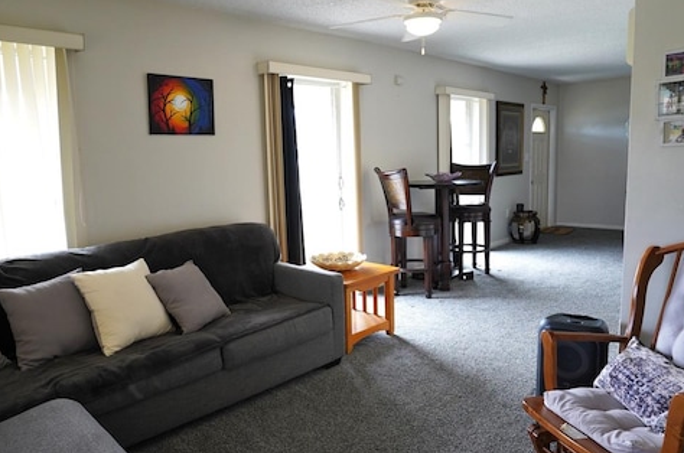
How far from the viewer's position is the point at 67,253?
2.58m

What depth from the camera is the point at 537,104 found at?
768 cm

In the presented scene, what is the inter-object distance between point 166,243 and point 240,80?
1373 mm

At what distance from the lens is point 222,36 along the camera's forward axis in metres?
3.46

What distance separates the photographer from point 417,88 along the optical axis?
526 cm

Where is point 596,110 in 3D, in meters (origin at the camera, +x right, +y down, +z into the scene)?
(3.96, -1.82, 7.88)

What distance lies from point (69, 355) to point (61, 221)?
905 millimetres

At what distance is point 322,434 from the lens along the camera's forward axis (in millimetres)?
2351

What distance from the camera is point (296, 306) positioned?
297 cm

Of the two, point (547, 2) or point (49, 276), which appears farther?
point (547, 2)

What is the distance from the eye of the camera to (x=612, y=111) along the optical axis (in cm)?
772

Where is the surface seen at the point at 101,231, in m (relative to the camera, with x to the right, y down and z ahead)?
(-1.46, 0.03, 2.91)

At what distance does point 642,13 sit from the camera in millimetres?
2141

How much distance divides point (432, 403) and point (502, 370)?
0.63 metres

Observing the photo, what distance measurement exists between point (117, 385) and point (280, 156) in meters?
2.17

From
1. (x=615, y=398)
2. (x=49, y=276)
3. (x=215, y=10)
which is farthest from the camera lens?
(x=215, y=10)

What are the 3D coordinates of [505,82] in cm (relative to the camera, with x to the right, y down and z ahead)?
(223, -196, 683)

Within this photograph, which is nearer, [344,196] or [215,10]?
[215,10]

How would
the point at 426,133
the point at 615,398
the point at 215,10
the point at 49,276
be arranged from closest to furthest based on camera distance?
the point at 615,398 → the point at 49,276 → the point at 215,10 → the point at 426,133

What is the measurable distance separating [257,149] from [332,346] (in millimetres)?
1608

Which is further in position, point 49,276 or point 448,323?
point 448,323

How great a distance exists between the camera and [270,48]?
3.77 meters

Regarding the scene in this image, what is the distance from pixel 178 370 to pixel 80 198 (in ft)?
4.07
